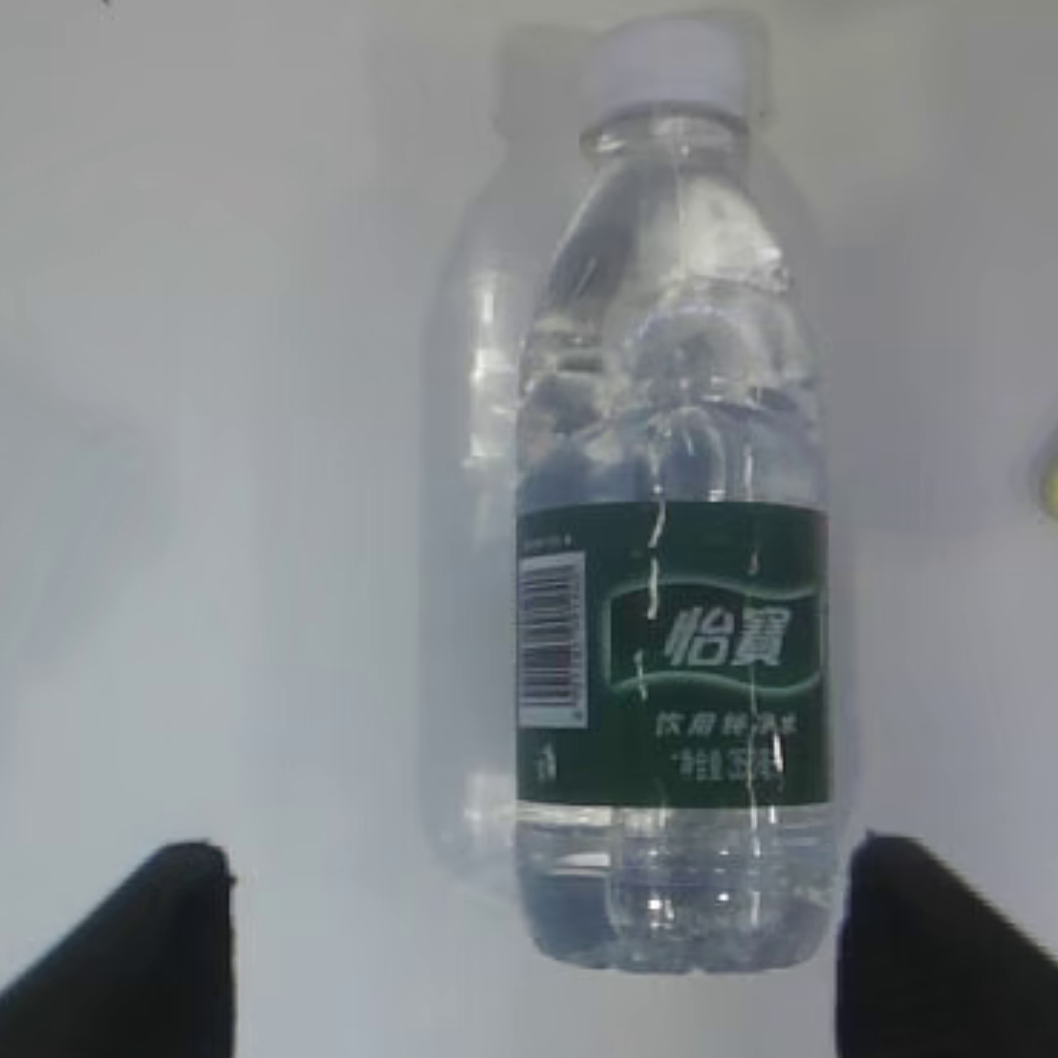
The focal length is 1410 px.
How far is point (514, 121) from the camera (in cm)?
31.0
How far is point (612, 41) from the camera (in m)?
0.277
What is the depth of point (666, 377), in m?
0.254
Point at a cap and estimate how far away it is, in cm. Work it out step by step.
Location: (672, 58)
Edge pixels: (585, 71), (743, 67)
Size in the image = √((743 - 585)² + (71 - 67)²) = 158 px
True size ≈ 3.0 cm
Depth = focal length × true size / size in the image = 1410 × 3.0 / 158 = 26.8 cm
